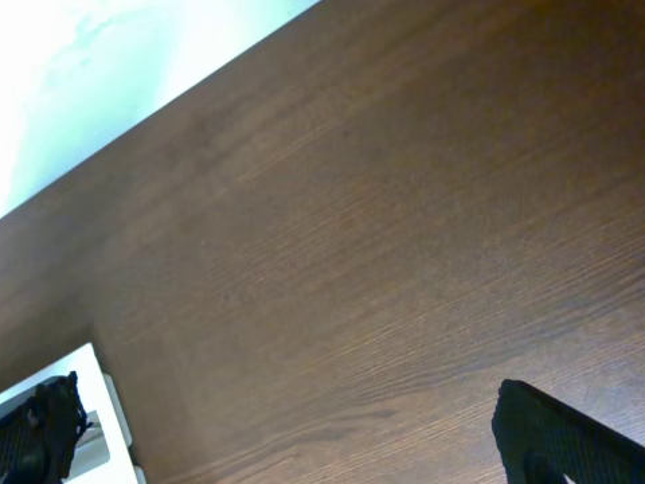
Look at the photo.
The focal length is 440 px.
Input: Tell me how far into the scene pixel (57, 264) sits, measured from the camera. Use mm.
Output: 512
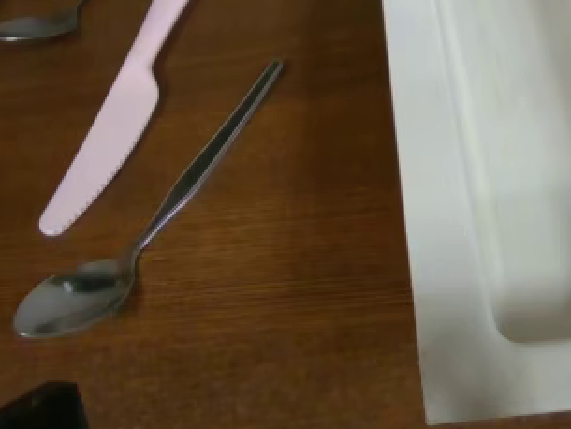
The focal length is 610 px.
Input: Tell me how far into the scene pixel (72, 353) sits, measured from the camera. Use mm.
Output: 218
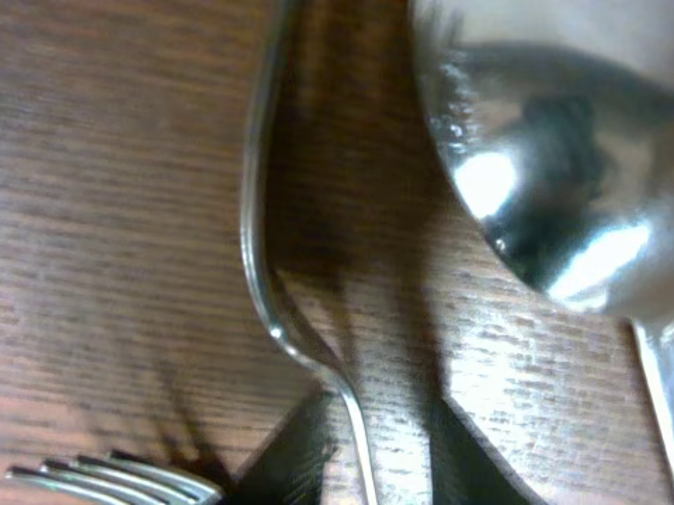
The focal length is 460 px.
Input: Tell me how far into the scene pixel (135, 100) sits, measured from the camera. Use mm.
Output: 77
